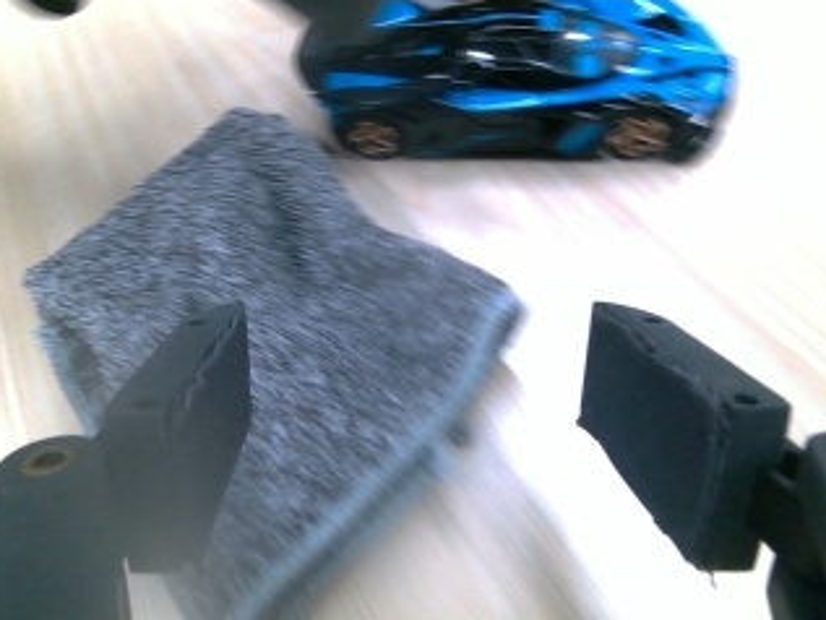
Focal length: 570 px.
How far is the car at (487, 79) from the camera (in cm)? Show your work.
Real size ≈ 14.4 cm
Endpoints: (306, 79), (733, 79)
Size in pixels = 733 - 306 = 427 px
Distance from the camera = focal length * real size / size in pixels = 570 * 14.4 / 427 = 19.2 cm
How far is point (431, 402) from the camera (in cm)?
15.5
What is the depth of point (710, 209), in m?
0.181
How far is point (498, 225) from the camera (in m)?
0.192
